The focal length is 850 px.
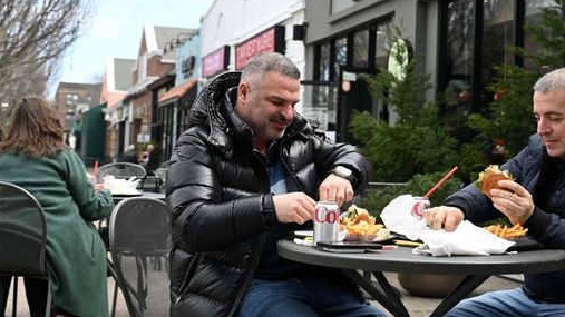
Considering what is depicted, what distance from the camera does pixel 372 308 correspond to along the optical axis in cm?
326

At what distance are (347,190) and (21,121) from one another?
8.98 feet

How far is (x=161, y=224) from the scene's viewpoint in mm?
3966

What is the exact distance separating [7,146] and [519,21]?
6.19 metres

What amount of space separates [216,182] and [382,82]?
766 centimetres

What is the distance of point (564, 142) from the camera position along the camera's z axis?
3.08 meters

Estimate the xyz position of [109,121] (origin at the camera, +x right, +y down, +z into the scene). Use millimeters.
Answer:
(-11985, -2550, 59340)

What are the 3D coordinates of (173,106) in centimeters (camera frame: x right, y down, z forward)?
(-400, -192, 3126)

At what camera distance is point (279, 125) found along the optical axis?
3.22m

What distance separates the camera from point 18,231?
4.89 m

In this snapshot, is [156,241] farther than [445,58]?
No

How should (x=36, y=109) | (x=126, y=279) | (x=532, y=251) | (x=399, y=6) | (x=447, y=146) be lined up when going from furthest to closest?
(x=399, y=6) > (x=447, y=146) > (x=36, y=109) > (x=126, y=279) > (x=532, y=251)

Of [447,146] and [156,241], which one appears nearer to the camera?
[156,241]

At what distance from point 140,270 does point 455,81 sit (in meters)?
7.88

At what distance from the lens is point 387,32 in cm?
1278

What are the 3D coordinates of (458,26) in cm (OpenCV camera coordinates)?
(226, -171, 1083)

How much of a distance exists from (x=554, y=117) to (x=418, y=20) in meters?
8.58

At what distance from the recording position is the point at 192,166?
3050 mm

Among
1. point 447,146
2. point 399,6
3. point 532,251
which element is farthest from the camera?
point 399,6

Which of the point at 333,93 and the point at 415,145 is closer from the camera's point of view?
the point at 415,145

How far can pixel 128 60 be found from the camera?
69.6 meters

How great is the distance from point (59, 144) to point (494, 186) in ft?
10.0

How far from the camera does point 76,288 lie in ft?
16.3
